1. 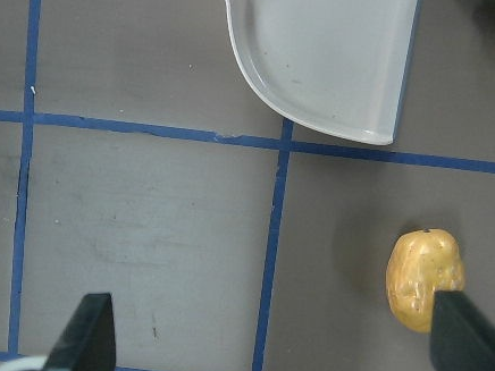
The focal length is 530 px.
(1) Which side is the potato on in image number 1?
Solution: Right.
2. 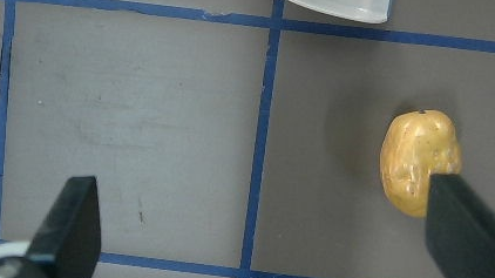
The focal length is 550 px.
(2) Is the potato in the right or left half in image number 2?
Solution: Right.
